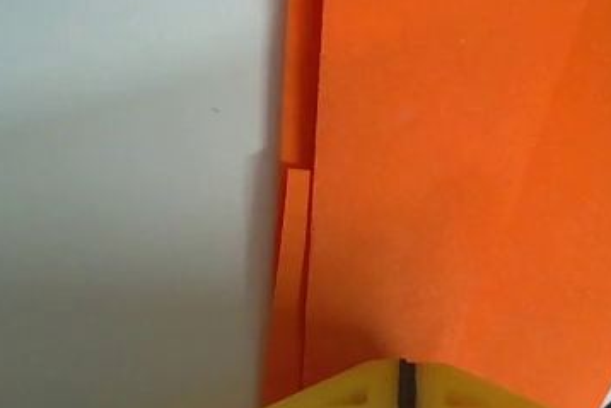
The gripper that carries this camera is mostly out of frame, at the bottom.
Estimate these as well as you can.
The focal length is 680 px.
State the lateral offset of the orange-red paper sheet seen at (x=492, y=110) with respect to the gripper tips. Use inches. right by 0.5 inches
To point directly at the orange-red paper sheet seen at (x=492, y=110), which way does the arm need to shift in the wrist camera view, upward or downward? up
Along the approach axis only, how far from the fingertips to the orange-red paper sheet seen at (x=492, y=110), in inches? roughly 1.1 inches
